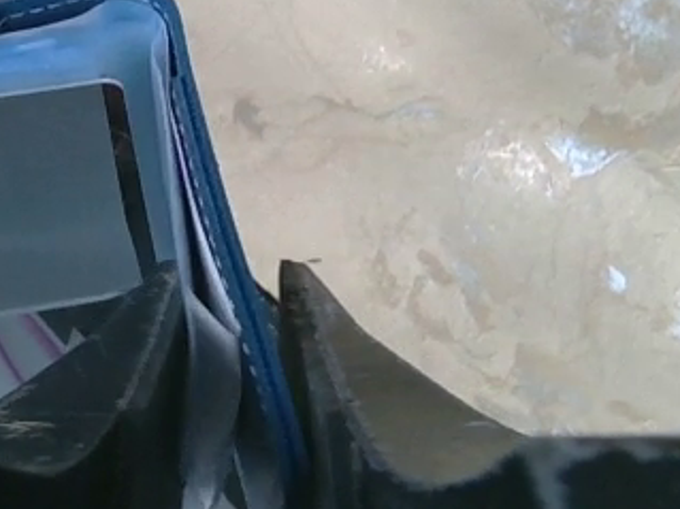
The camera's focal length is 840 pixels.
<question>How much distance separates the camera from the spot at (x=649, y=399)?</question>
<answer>About 320 mm.</answer>
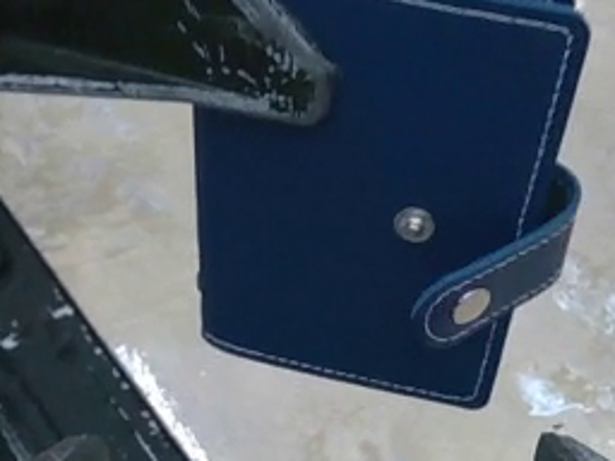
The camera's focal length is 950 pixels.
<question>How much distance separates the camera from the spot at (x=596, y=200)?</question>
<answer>About 421 mm.</answer>
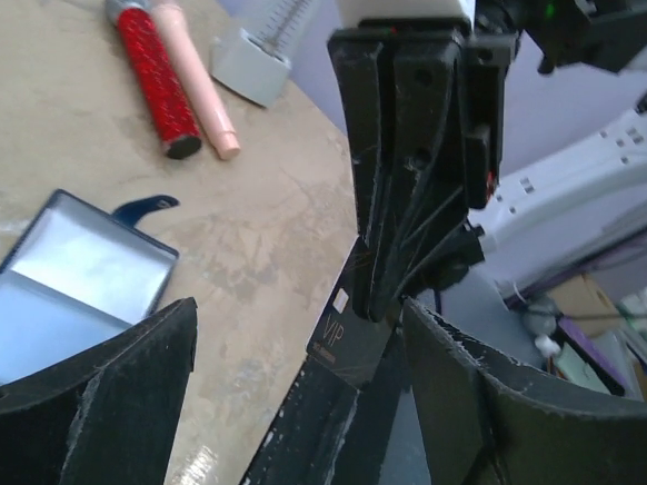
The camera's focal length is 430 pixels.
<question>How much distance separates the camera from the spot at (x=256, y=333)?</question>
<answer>About 396 mm.</answer>
